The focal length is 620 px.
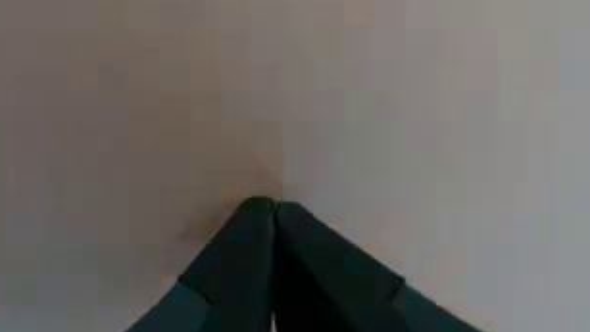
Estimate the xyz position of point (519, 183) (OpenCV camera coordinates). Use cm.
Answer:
(4.6, 0.3, 13.6)

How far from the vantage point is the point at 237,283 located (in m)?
0.073

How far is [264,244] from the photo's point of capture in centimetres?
8.4

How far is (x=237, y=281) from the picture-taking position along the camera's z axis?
0.240 ft

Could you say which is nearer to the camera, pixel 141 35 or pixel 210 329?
pixel 210 329

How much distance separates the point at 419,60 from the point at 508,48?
0.066 feet

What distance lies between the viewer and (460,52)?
11.5cm

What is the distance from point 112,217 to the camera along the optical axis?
0.094 meters

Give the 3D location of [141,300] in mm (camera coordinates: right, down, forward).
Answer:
(-26, 22, 103)

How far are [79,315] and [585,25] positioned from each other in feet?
0.357

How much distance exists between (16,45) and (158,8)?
0.78 inches

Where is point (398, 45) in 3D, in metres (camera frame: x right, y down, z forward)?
(0.017, -0.021, 0.108)

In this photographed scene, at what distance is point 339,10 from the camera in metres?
0.100

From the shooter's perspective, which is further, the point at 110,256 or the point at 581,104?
the point at 581,104

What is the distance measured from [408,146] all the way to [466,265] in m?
0.035

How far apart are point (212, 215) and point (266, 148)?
0.047 ft

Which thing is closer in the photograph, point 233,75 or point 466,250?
point 233,75

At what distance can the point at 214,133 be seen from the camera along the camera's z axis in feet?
0.320

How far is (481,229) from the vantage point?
13.6cm

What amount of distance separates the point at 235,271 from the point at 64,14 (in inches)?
1.57

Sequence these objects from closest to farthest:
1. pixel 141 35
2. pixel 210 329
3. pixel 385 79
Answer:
pixel 210 329, pixel 141 35, pixel 385 79

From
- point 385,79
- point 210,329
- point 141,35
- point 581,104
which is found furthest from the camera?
point 581,104

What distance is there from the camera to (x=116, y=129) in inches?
3.45
